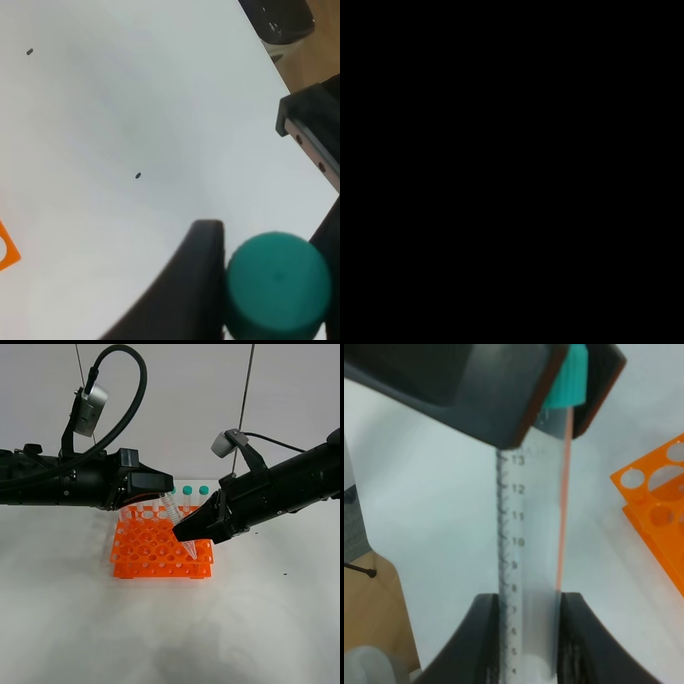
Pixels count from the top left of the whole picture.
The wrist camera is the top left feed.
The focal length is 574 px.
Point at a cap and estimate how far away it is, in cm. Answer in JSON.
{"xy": [278, 288], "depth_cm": 10.1}
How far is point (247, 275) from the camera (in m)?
0.103
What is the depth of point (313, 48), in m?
2.316
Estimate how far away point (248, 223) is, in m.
0.551
